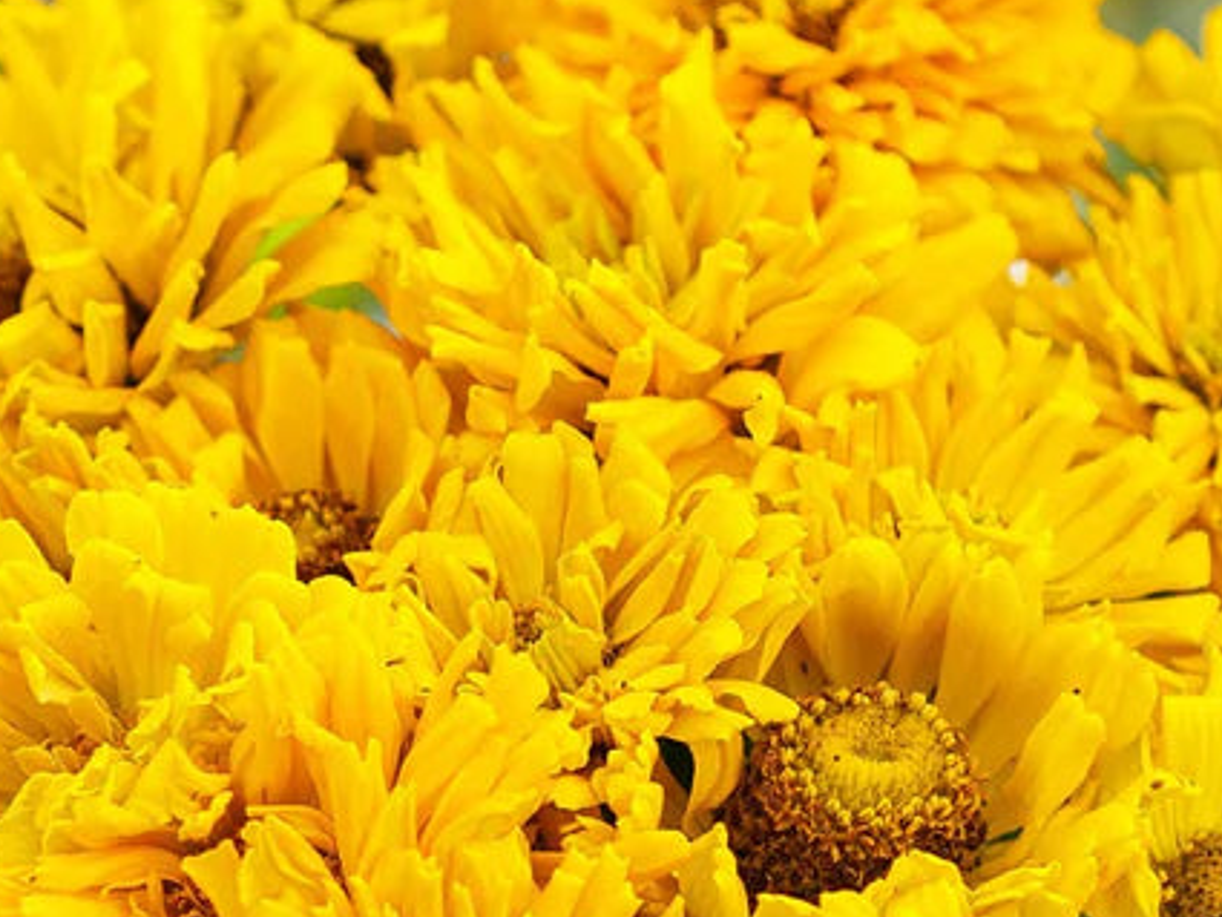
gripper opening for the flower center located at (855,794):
3.0 cm.
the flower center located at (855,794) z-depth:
62.6 cm.
